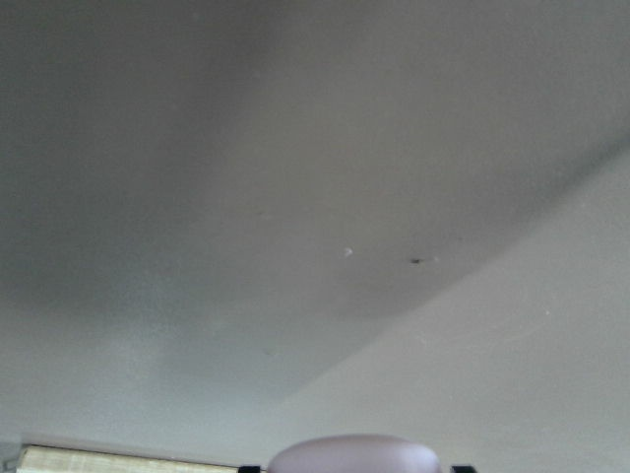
Need to know the nearer one: the spot at (261, 272) or the spot at (260, 153).
A. the spot at (261, 272) B. the spot at (260, 153)
B.
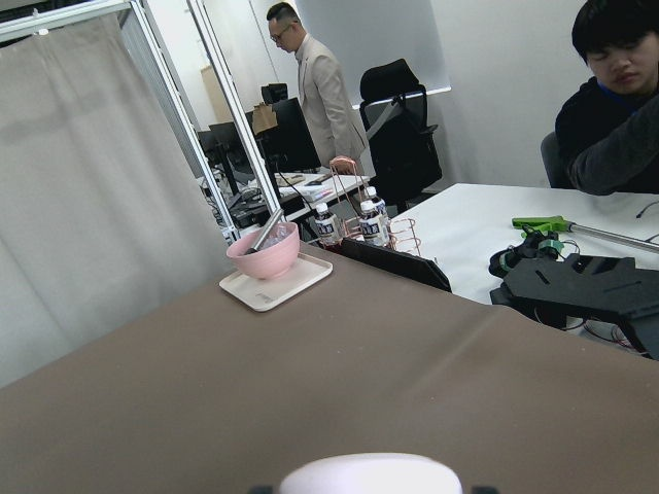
Need to know the nearer one: the spot at (197, 175) or the spot at (165, 434).
A. the spot at (197, 175) B. the spot at (165, 434)
B.
